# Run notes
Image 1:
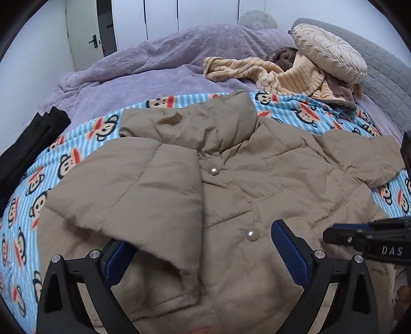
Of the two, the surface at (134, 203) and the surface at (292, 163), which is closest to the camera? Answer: surface at (134, 203)
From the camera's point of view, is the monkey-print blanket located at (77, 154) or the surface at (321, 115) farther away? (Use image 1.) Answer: surface at (321, 115)
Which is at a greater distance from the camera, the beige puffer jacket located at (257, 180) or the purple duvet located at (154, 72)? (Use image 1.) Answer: purple duvet
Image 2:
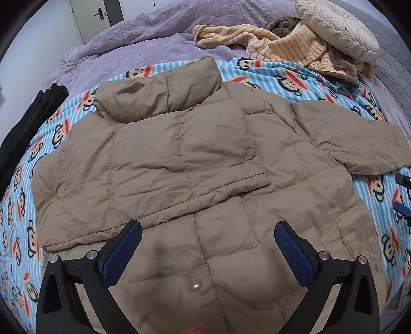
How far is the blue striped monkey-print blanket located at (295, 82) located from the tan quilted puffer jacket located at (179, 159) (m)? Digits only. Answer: 0.332
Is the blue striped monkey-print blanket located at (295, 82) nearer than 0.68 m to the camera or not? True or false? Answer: True
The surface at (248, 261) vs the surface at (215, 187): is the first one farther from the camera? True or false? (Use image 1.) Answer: False
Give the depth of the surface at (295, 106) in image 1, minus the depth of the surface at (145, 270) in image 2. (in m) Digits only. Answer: 0.215
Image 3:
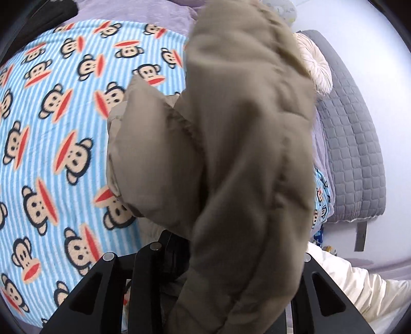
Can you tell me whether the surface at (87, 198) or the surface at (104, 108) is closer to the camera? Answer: surface at (87, 198)
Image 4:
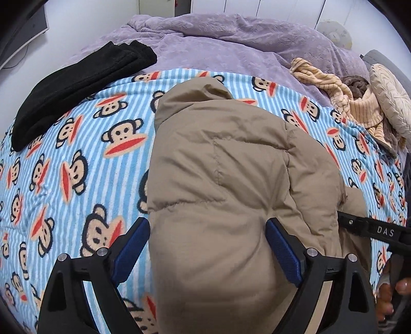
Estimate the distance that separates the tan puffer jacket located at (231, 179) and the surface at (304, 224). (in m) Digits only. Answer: 0.068
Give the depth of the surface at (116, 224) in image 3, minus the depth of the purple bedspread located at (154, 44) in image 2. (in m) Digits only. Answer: -0.191
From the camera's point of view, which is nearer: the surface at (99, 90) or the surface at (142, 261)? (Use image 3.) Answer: surface at (142, 261)
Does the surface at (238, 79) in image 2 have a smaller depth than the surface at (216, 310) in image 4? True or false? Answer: False
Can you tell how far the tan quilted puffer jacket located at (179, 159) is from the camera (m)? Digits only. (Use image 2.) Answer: 0.181
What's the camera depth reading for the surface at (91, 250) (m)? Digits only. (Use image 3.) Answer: 0.183
